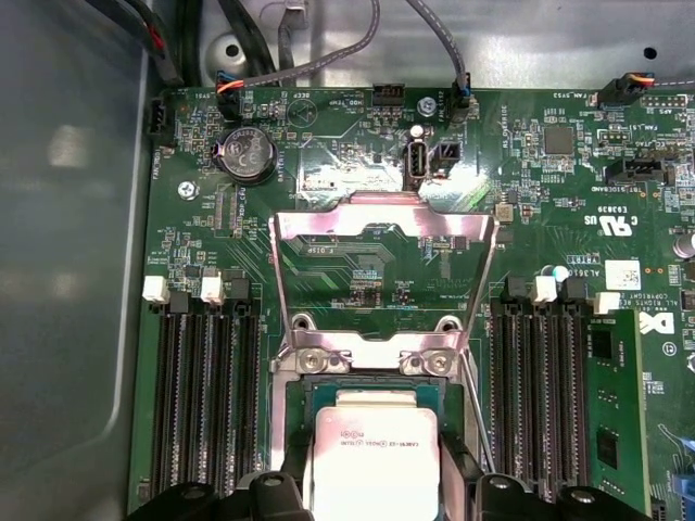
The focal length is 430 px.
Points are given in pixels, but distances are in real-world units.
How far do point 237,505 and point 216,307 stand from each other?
2.87 inches

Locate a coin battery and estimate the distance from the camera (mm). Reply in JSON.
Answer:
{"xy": [244, 152], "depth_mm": 164}

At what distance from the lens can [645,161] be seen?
15.5 centimetres

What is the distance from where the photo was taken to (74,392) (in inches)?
5.19

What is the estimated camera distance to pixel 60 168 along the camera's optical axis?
0.124 m

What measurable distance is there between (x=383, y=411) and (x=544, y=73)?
0.516 ft

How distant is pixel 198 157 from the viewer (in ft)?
0.561

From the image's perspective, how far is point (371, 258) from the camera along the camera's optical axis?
0.165 meters

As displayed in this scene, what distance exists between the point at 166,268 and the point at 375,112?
0.103 metres

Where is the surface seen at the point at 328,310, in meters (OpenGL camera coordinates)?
(-0.007, -0.017, -0.163)

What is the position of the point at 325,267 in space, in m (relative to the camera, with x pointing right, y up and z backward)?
(-0.009, -0.001, -0.165)

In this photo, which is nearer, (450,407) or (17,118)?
(17,118)

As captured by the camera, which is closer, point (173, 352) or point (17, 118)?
point (17, 118)

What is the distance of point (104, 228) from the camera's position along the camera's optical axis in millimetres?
146

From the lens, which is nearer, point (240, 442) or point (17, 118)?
point (17, 118)

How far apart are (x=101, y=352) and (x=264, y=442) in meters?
0.065

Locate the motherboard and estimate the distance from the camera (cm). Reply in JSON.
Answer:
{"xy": [327, 163], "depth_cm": 16.9}

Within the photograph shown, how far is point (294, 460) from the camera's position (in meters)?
0.125

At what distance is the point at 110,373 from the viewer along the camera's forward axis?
150 millimetres
